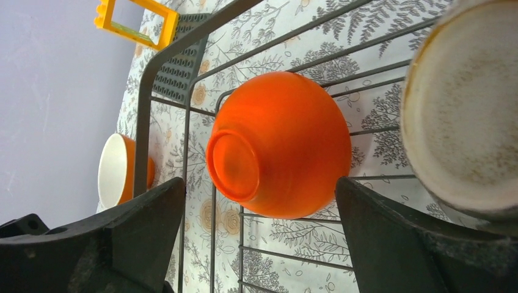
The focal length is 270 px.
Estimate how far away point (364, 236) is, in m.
0.108
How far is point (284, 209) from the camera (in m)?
0.164
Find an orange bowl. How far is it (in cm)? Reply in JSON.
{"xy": [281, 147], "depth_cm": 14.9}
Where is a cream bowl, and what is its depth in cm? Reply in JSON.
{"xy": [465, 110], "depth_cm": 7.3}
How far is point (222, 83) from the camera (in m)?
0.330
